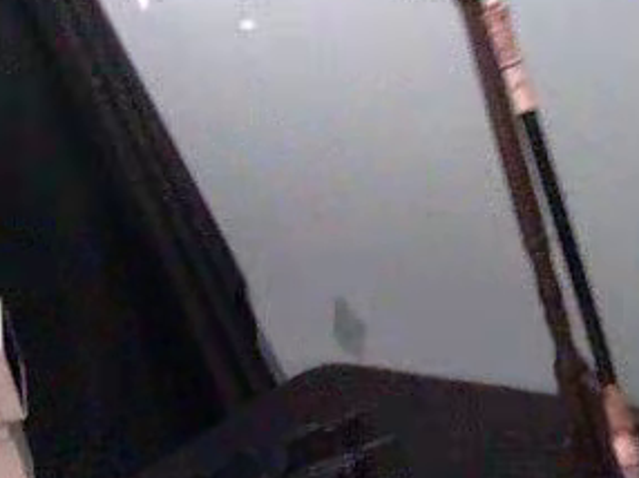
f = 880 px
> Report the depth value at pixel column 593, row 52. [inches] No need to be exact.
about 22 in
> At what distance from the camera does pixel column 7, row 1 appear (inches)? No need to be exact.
about 40 in
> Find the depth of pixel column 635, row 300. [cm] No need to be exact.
about 61 cm
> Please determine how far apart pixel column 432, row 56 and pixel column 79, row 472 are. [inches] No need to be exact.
about 25 in
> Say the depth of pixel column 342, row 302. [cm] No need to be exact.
about 94 cm
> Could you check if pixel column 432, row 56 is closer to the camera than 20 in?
no
